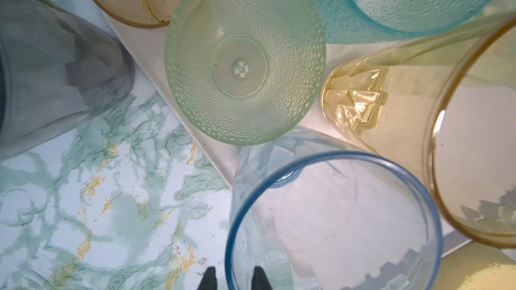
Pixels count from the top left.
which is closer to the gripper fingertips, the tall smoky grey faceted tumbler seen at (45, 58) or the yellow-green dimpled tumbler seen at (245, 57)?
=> the yellow-green dimpled tumbler
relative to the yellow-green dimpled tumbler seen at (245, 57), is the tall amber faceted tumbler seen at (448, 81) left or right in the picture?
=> right
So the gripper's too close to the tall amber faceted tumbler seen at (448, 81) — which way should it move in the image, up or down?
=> down
